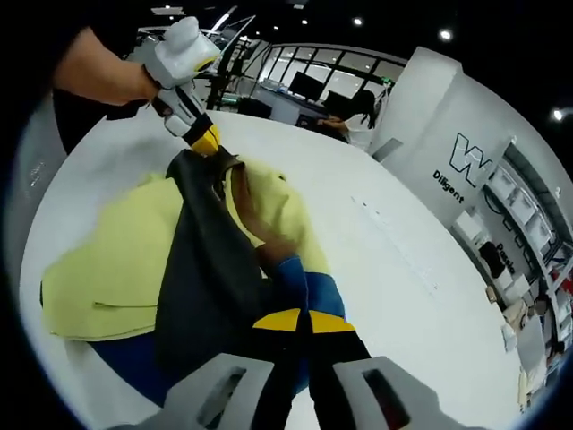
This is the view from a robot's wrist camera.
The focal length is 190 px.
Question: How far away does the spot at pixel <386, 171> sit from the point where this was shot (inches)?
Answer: About 33.7 in.

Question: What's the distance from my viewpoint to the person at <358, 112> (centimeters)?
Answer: Maybe 161.3 cm.

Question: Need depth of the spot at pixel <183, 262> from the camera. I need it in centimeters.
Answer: About 12.4 cm.

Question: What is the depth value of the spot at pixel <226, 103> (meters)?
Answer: It's 3.073 m away.

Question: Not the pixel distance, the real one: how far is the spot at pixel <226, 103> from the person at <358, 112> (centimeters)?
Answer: Straight line: 283.2 cm.

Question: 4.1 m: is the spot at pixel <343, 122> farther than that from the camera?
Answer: Nope

